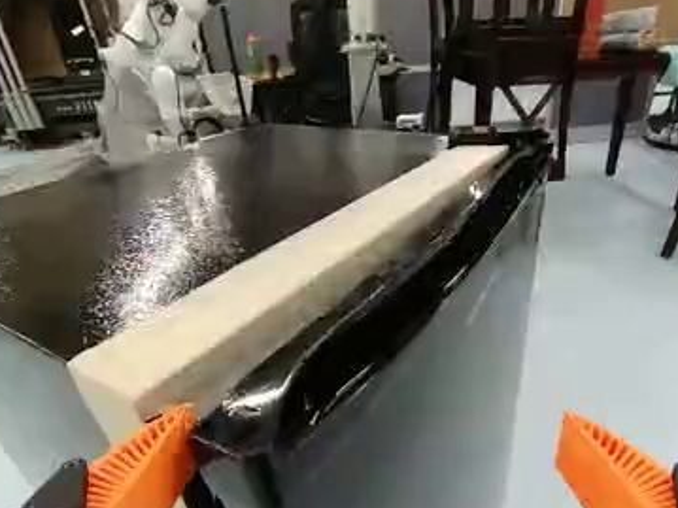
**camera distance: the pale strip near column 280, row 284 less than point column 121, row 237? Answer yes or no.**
Yes

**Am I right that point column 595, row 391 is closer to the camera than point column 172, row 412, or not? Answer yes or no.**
No

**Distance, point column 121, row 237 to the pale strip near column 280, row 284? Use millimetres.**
147 mm

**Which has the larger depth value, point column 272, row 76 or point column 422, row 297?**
Point column 272, row 76

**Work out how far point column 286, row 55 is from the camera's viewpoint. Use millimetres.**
3370 mm

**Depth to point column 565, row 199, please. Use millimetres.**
2625 mm

